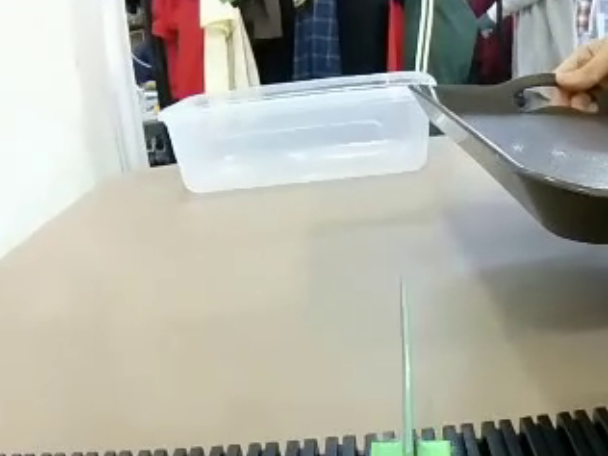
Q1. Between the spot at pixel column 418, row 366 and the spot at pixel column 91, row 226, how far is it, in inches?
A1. Around 19.8 inches.

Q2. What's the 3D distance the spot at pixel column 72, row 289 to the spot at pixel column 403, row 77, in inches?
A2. Around 21.3 inches.

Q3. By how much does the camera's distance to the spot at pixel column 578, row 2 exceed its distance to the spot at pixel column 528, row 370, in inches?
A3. Around 107.4 inches.

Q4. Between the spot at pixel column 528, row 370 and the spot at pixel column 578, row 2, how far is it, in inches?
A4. Around 125.7 inches.

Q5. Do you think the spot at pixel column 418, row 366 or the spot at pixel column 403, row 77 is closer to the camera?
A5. The spot at pixel column 418, row 366.

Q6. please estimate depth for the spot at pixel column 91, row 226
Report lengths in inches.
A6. Around 29.2 inches.

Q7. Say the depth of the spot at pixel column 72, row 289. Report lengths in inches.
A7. Around 21.1 inches.

